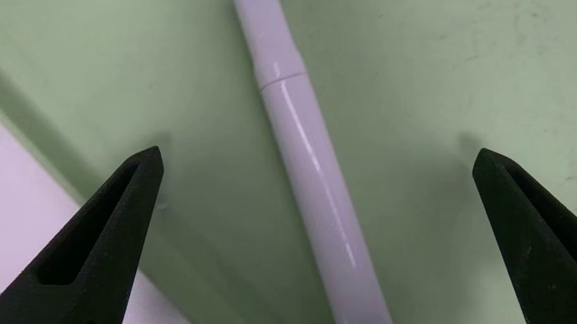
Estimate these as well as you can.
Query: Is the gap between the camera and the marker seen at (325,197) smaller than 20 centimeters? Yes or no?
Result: Yes.
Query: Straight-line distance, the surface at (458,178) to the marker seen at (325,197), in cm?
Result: About 4.7 centimeters.
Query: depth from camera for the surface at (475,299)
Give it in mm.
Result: About 130 millimeters.
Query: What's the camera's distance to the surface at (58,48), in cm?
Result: About 13.5 centimeters.
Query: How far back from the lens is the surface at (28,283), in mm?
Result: About 71 millimeters.
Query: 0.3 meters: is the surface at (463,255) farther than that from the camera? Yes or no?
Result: No.
